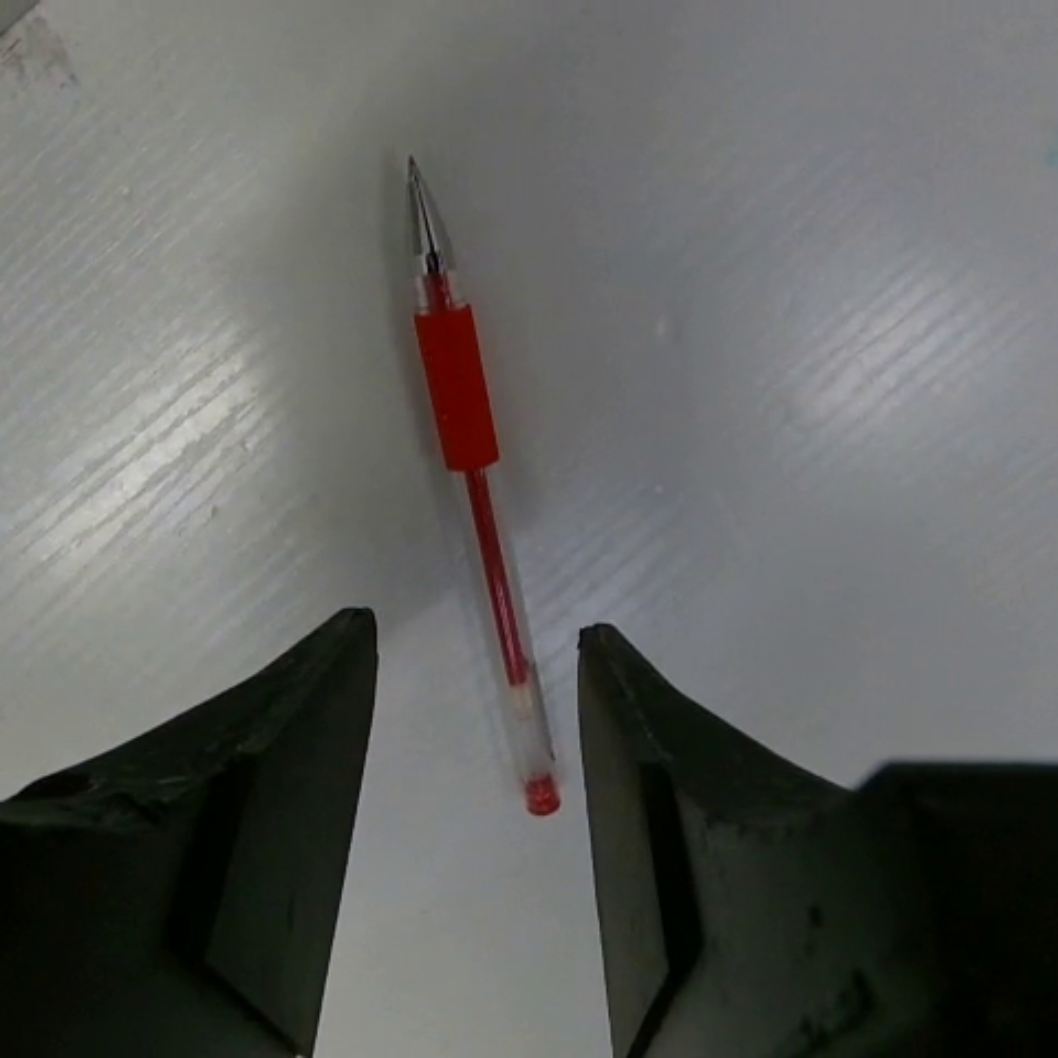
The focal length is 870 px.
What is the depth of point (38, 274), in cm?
14.9
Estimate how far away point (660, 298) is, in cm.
16.3
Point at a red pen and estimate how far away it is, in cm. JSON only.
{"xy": [446, 329], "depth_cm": 15.3}
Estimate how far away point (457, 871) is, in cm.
20.7
